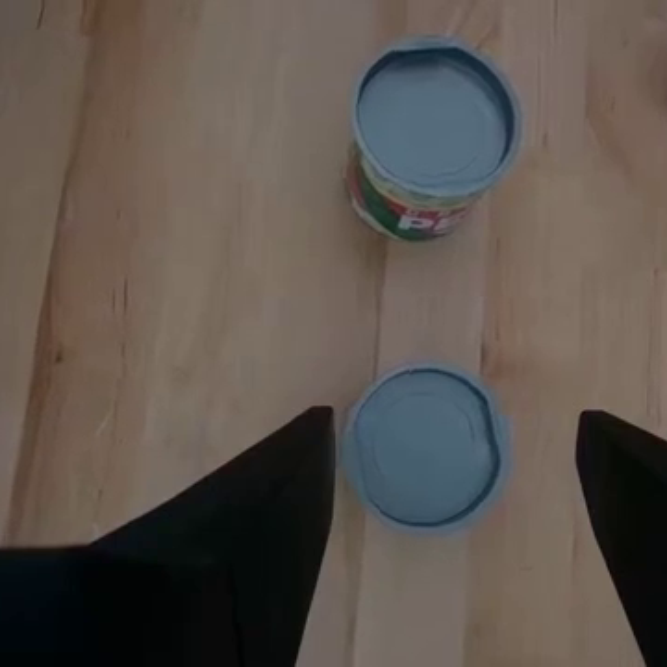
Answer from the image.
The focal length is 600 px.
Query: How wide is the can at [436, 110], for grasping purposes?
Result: Close to 0.080 metres.
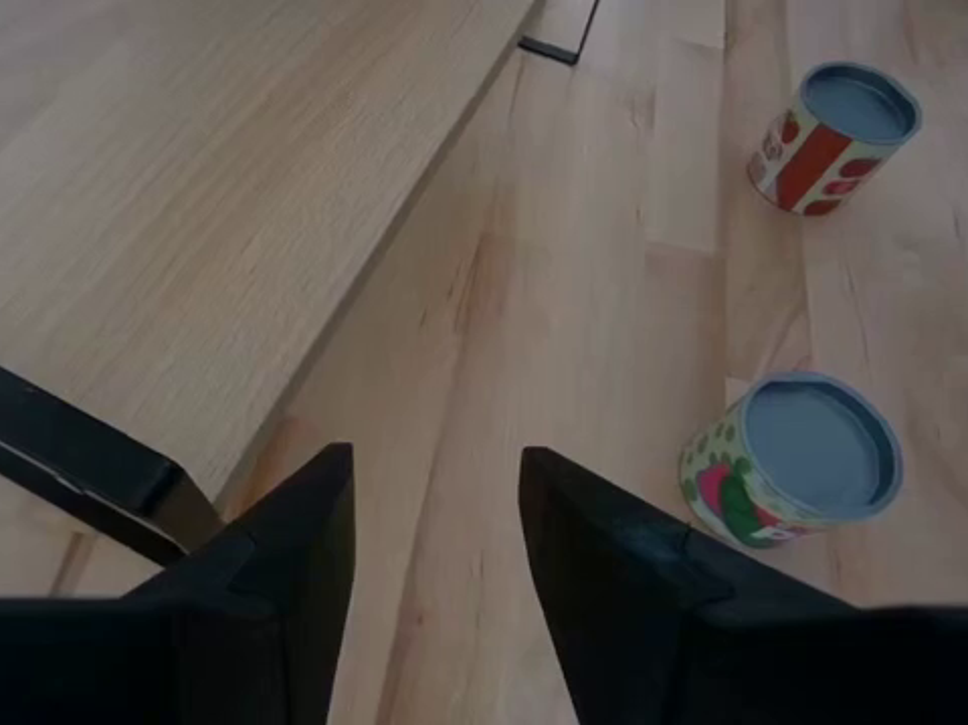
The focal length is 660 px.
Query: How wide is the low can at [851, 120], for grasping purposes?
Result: Close to 0.058 metres.
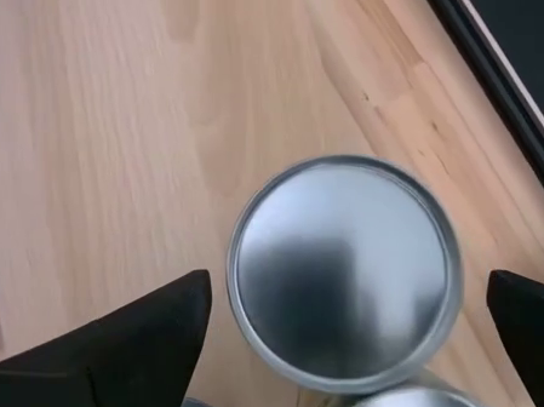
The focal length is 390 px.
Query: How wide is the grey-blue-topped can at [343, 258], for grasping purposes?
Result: Close to 0.068 metres.
